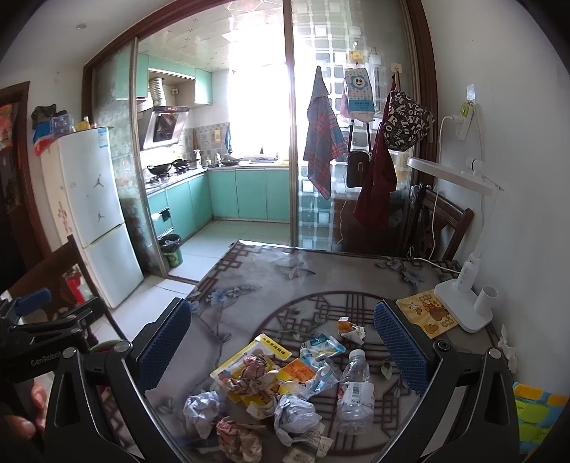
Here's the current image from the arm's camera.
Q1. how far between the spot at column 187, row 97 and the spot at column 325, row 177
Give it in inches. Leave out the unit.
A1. 107.2

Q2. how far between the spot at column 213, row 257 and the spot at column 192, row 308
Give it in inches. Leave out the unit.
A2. 68.7

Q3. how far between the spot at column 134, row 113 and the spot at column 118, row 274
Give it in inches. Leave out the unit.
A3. 53.2

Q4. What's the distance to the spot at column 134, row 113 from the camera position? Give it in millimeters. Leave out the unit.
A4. 1243

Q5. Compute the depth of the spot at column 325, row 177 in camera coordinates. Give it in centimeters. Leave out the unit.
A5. 107.3

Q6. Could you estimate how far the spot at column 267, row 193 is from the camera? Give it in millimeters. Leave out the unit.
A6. 2796

